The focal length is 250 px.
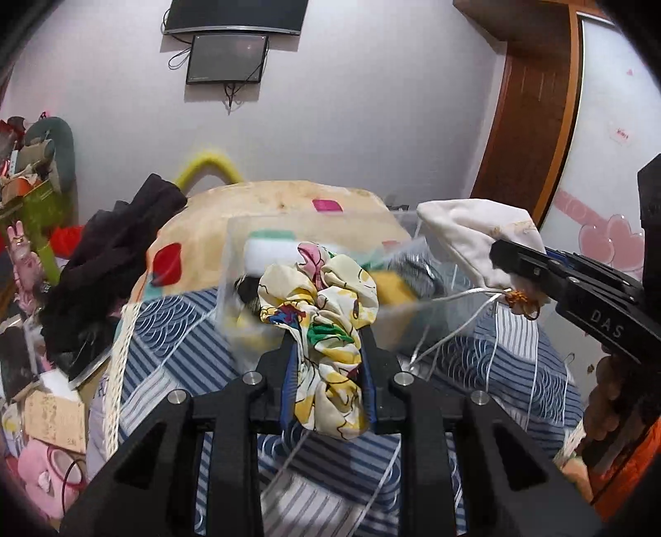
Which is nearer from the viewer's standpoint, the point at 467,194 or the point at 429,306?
the point at 429,306

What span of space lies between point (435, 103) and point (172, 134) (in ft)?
5.71

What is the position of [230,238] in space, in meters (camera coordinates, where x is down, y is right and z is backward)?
(-0.030, -0.103, -0.245)

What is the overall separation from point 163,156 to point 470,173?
240.8 centimetres

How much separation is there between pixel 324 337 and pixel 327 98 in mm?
1522

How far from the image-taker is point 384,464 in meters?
0.15

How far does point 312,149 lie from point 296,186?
0.76m

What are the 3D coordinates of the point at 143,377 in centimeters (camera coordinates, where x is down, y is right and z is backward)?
(10.4, -17.7, -17.4)

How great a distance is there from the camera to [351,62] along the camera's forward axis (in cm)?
113.2

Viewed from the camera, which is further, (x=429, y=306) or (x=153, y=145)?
(x=153, y=145)

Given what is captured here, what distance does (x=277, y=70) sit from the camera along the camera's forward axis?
1.04m

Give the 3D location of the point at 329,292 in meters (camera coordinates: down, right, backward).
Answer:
(0.011, -0.001, -0.113)

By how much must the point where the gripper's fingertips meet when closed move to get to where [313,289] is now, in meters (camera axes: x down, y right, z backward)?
(-0.024, -0.008, 0.012)

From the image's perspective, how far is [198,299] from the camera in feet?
0.83

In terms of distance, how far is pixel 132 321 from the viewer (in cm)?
21.7

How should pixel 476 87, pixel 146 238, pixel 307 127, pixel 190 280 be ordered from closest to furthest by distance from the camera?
pixel 190 280 < pixel 146 238 < pixel 307 127 < pixel 476 87

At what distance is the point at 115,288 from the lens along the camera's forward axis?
0.44 meters

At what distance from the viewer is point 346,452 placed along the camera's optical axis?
0.16m

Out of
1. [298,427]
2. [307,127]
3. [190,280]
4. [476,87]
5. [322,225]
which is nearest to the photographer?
[298,427]

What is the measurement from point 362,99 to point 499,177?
1.32m

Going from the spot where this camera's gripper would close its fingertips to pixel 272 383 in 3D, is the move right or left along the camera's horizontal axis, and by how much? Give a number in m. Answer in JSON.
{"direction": "left", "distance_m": 0.020}

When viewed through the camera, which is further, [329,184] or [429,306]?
[329,184]

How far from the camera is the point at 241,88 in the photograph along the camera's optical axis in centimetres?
103.8

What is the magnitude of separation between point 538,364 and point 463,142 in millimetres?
2123

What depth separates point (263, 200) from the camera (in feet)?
2.13

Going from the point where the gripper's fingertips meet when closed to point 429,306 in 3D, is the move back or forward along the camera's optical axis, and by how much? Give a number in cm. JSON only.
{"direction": "forward", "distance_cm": 6.1}

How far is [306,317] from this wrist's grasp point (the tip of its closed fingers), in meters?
0.03
